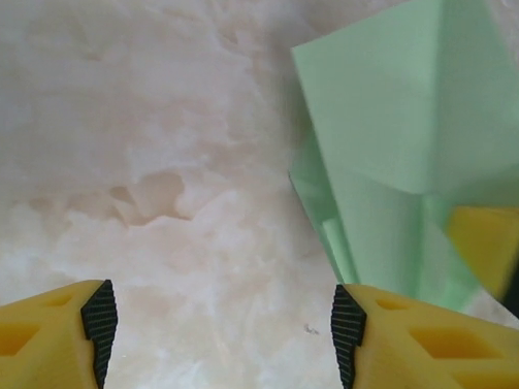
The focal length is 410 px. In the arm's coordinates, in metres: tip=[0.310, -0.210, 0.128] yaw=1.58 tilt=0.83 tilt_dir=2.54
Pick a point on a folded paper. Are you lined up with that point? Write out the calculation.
Folded paper: at (414, 130)
Going straight down, the gripper lands at: (94, 267)
Offset right in the image ~ 0.137 m
Offset up in the image ~ 0.069 m
Image right, in the arm's axes = (cos(yaw), sin(yaw)) = (cos(1.58), sin(1.58)) = (-0.009, 1.000)
Image up, in the arm's axes = (-sin(yaw), cos(yaw)) = (-1.000, -0.009)
Move = offset right * image right + offset up * image up = 0.137 * (-0.009, 1.000) + 0.069 * (-1.000, -0.009) = (-0.070, 0.136) m
Goal = tip + move = (0.310, -0.210) + (-0.070, 0.136) = (0.240, -0.074) m
Distance to move = sqrt((-0.070)**2 + 0.136**2) = 0.153 m
Lined up (within 0.02 m)? 0.153 >= 0.02, so no
